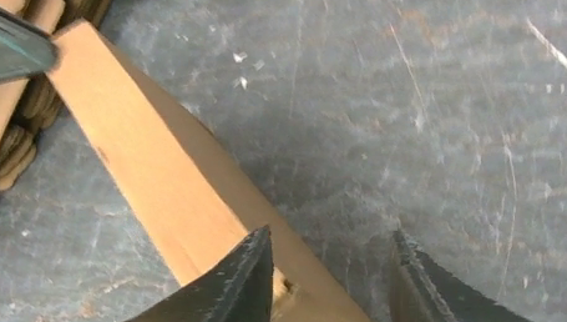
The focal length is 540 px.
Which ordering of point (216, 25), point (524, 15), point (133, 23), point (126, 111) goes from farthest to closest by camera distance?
point (133, 23) > point (216, 25) > point (524, 15) > point (126, 111)

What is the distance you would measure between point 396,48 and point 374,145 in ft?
0.234

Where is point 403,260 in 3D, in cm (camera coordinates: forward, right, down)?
(11.7, 2.7, 2.2)

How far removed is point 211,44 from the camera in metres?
0.442

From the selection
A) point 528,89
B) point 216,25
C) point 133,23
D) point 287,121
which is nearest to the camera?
point 528,89

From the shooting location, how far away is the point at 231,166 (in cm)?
31.8

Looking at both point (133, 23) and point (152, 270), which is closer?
point (152, 270)

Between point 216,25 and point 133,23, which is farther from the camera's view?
point 133,23

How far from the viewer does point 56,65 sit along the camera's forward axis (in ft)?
0.935

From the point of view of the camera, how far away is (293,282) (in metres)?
0.184

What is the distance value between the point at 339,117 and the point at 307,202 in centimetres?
6.1

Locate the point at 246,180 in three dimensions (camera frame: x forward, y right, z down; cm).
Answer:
(33.5, -2.2, 1.2)

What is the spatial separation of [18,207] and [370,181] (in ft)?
1.035

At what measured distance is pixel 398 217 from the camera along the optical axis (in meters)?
0.308

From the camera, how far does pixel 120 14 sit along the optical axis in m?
0.517

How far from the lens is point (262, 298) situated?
111mm

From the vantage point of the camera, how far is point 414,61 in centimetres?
34.5

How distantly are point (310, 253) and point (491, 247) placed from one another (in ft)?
0.334

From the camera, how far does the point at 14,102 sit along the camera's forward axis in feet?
1.527

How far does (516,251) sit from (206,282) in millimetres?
217

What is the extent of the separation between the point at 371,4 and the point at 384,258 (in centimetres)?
18.4

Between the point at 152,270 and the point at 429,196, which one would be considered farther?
the point at 152,270

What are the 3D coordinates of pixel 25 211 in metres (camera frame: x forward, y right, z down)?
(0.469, -0.214, 0.042)
